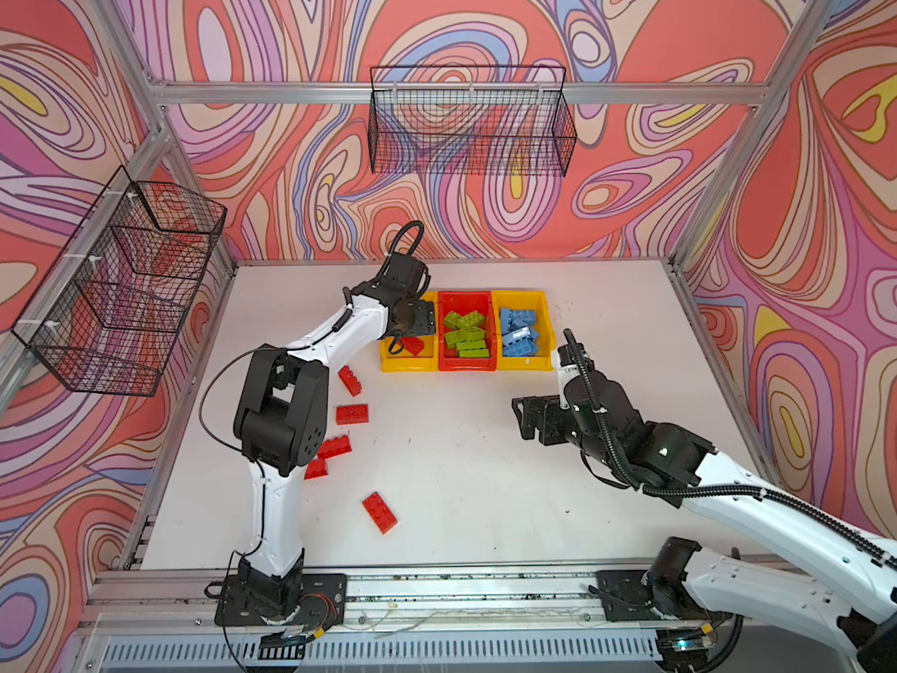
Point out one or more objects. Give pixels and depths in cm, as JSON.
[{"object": "red lego brick", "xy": [384, 520], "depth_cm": 81.3}]
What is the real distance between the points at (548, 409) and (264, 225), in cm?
86.3
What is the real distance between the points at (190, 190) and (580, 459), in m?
0.796
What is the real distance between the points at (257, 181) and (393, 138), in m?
0.337
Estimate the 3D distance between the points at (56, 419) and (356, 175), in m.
0.729
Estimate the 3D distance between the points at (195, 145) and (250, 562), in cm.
83.9
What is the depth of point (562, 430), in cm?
68.0
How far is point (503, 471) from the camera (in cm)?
89.0
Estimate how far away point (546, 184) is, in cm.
113.1
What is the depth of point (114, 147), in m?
0.843
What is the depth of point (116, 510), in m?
0.827
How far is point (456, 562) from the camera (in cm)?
81.1
